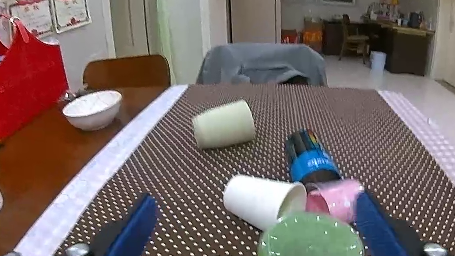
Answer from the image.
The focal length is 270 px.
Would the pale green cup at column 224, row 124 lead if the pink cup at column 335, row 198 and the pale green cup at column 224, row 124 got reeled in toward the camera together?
no
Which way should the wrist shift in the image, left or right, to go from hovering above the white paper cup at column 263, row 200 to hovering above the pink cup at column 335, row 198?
right
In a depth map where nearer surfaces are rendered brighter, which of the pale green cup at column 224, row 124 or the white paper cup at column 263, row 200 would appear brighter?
the white paper cup
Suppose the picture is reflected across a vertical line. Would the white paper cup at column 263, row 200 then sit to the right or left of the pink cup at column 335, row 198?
right
